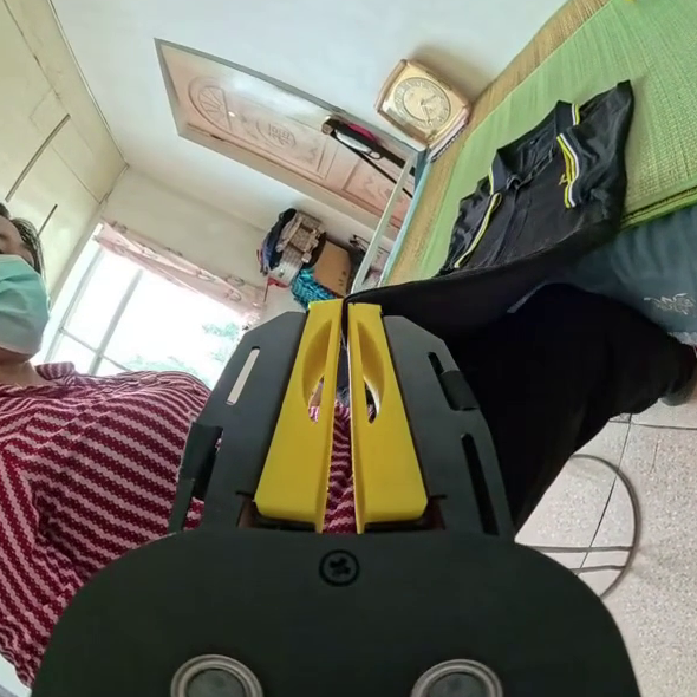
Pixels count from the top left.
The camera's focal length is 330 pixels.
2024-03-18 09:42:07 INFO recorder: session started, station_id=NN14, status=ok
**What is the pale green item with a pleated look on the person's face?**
It is a face mask.

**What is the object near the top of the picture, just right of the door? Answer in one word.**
Clock

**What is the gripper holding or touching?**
The edge of some black fabric

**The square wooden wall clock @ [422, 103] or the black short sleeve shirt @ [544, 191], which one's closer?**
black short sleeve shirt

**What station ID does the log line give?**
The station ID is NN14.

